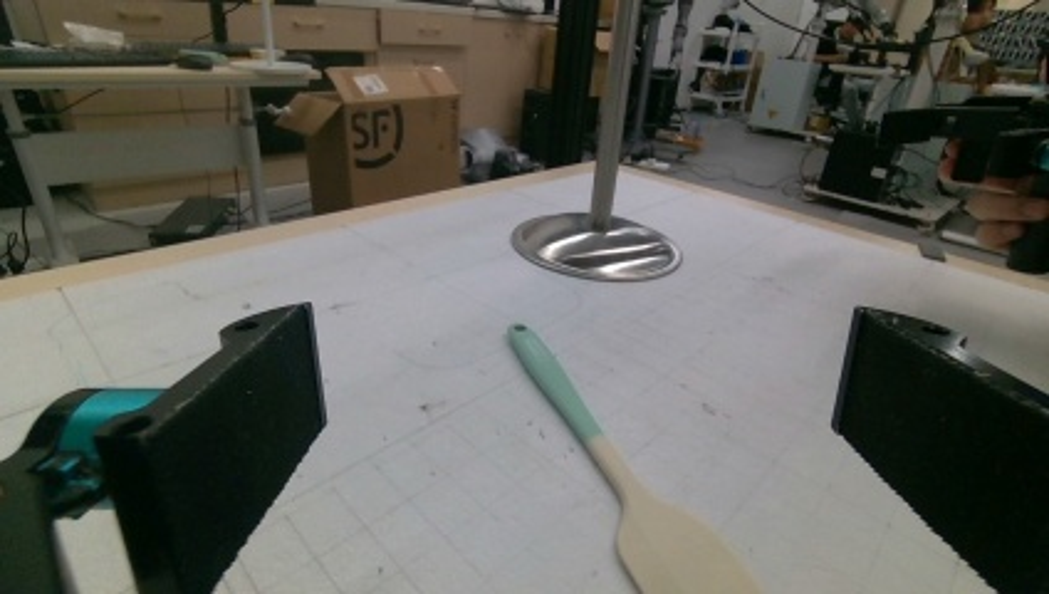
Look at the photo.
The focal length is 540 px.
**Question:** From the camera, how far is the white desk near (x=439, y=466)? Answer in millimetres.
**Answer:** 233 mm

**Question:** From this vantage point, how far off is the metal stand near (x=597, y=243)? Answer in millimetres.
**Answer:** 462 mm

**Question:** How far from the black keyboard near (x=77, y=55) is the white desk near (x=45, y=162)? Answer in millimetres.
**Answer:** 460 mm

